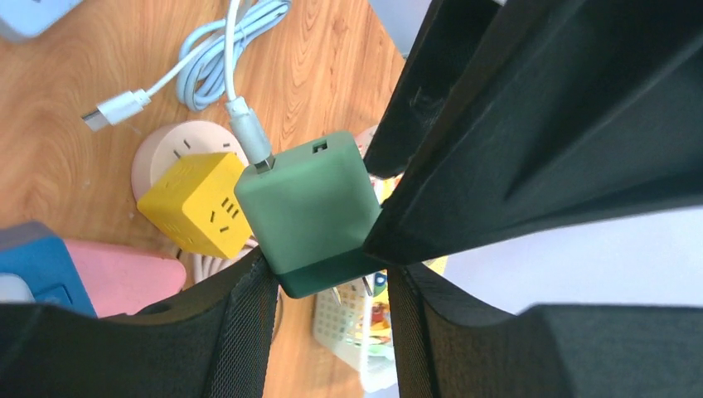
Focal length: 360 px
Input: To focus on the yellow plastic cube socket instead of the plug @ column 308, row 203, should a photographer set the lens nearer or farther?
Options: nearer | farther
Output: farther
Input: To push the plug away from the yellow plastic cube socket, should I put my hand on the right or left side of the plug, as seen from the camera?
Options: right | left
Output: left
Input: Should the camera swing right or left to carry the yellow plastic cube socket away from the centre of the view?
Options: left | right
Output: right
